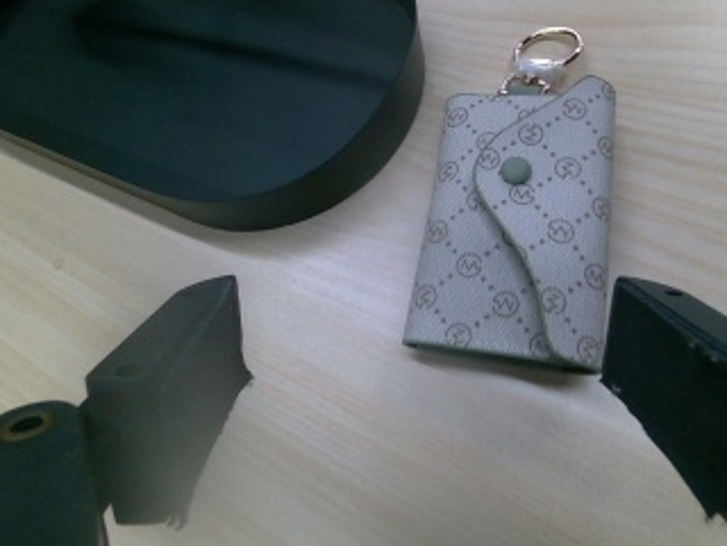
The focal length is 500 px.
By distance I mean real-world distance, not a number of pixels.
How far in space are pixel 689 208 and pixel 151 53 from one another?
0.890ft

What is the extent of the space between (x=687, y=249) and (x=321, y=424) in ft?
0.48

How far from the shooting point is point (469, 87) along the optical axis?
0.21 metres

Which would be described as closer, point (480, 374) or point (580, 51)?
point (480, 374)

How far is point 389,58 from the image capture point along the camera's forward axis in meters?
0.23

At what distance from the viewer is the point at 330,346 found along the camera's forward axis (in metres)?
0.19

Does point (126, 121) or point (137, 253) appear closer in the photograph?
point (137, 253)

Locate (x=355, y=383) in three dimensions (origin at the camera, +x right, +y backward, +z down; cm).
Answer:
(-0.3, -18.5, 4.1)

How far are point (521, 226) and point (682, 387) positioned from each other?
0.09m

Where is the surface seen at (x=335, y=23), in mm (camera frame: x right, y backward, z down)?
(-14, -243, -123)

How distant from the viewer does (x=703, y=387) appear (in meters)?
0.07

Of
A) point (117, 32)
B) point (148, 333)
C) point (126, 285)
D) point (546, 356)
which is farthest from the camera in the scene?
point (117, 32)

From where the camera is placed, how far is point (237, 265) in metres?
0.21

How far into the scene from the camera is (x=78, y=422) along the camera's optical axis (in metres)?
0.06

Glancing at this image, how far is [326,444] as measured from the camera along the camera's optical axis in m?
0.18

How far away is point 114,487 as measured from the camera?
69 millimetres

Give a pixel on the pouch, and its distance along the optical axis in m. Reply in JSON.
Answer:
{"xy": [521, 228], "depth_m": 0.159}

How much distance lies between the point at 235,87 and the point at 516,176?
0.15 metres
